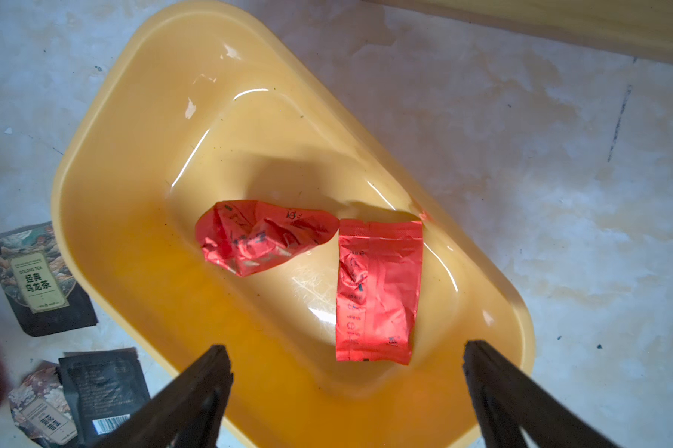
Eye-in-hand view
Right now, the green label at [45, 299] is 30 centimetres from the gripper tips.
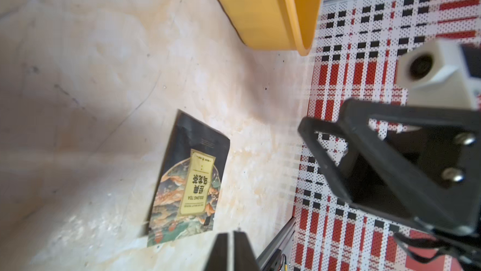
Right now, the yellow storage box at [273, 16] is 15 centimetres from the gripper tips.
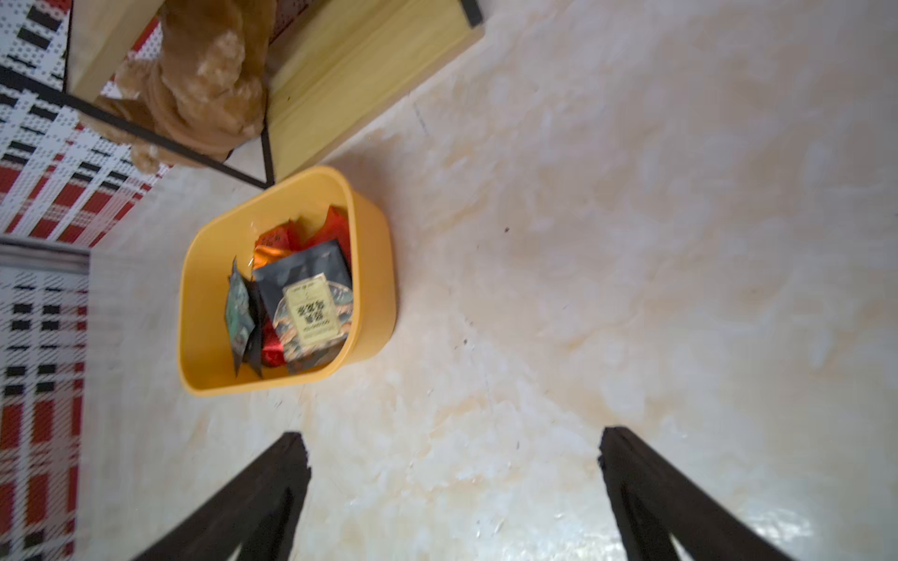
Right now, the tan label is 22 centimetres from the gripper tips.
